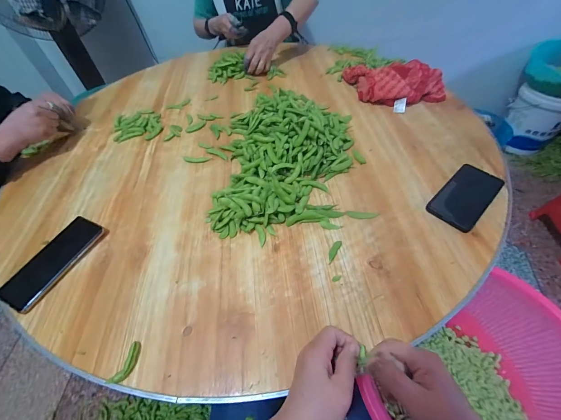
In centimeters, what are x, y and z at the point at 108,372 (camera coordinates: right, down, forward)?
(-22.6, 21.4, 33.8)

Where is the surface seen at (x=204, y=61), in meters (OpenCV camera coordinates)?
(-0.280, -0.549, 0.936)

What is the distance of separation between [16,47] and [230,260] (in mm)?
1777

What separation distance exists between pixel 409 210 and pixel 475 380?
1.254ft

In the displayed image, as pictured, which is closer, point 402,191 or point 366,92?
point 402,191

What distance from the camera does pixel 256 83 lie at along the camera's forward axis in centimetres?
82.2

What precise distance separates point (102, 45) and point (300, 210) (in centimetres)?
147.5

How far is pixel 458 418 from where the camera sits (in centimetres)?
23.6

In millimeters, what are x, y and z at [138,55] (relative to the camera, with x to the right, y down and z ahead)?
(-792, -861, 1414)

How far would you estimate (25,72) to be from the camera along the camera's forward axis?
135.8cm

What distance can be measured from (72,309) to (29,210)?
0.941 feet

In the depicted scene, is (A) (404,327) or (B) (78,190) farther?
(B) (78,190)

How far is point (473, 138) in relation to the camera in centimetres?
60.0

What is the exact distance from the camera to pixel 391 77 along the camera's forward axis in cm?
69.3

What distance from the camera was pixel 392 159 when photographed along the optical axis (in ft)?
1.866

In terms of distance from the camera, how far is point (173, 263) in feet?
1.429

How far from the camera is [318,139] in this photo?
55.5 centimetres

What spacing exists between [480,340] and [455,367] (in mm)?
114

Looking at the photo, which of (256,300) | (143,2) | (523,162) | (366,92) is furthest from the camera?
(523,162)

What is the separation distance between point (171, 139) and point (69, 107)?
278 millimetres

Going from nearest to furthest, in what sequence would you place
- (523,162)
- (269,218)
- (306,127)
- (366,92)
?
1. (269,218)
2. (306,127)
3. (366,92)
4. (523,162)

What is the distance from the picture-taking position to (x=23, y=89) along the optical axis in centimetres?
136.8
